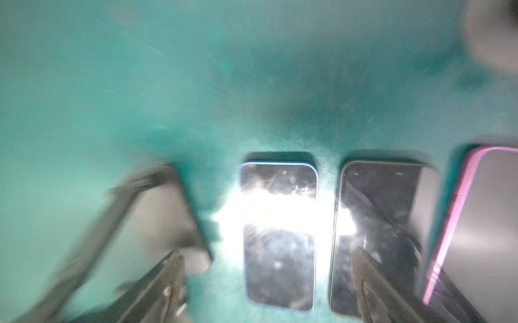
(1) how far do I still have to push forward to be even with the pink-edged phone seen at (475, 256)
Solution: About 0.036 m
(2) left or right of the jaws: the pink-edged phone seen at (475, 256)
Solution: Right
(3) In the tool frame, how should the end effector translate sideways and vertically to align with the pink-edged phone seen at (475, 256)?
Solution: 0.176 m right / 0.051 m down
